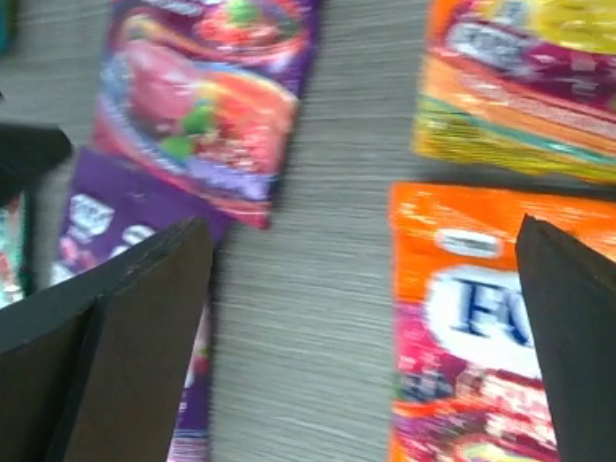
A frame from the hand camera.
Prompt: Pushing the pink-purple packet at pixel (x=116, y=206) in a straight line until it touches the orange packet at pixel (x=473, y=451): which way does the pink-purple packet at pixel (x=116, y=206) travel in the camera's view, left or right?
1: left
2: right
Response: 2: right

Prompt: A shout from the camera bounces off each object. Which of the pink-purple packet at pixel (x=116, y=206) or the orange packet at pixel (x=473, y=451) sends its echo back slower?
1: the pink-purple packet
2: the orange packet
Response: 1: the pink-purple packet

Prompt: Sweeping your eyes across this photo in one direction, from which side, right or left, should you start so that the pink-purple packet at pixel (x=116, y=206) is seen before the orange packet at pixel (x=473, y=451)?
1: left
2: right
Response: 1: left

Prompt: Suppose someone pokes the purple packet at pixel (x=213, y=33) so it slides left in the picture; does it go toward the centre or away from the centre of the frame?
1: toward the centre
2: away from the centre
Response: 2: away from the centre

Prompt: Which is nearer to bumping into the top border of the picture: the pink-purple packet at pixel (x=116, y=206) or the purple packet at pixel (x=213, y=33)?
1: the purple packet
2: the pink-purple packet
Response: 1: the purple packet

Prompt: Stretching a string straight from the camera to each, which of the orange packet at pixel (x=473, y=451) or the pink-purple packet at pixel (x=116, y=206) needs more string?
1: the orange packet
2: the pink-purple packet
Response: 2: the pink-purple packet

